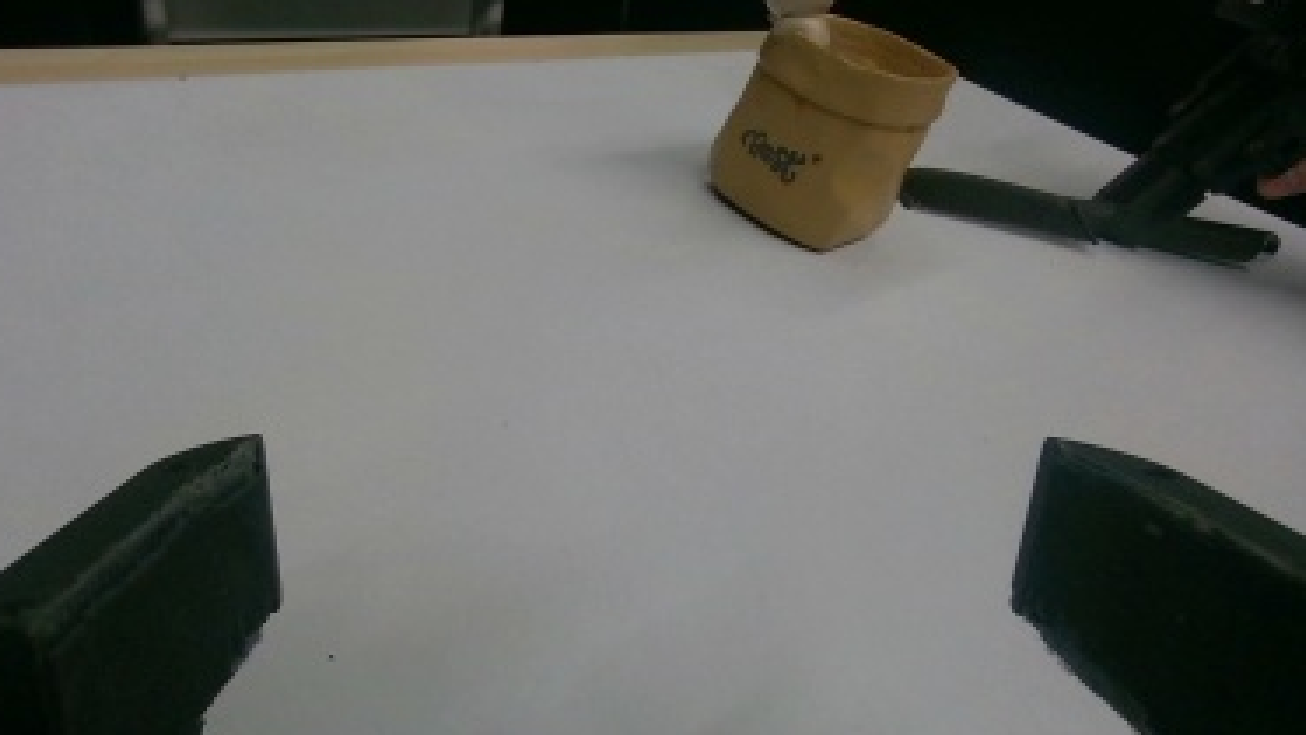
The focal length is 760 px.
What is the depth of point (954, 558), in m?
0.214
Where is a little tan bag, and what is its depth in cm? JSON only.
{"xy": [838, 106], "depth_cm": 29.6}
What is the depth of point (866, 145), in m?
0.302
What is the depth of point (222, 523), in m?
0.075
